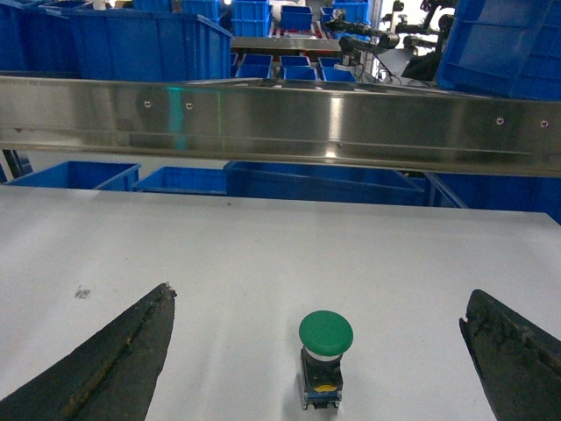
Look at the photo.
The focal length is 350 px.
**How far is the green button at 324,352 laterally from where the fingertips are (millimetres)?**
16 millimetres right

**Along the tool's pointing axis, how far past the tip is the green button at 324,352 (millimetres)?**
around 82 millimetres

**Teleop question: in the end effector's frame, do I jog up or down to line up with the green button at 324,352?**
down

